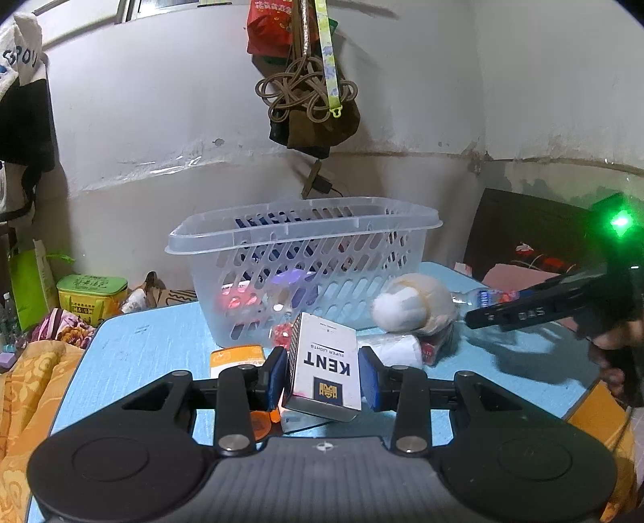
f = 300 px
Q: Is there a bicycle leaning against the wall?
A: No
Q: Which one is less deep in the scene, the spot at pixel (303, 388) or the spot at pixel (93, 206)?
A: the spot at pixel (303, 388)
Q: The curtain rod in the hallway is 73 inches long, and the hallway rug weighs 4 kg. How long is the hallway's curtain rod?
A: 73 inches
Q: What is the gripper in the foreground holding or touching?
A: It has a white KENT cigarette pack between its jaws.
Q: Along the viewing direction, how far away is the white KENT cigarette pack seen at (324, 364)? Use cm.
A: 13.9 centimeters
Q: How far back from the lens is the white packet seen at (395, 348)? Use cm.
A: 22.5 centimeters
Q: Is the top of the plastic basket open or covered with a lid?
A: Open, no lid
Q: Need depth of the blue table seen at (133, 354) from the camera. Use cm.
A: 28.7 centimeters
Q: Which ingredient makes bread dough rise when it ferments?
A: Yeast
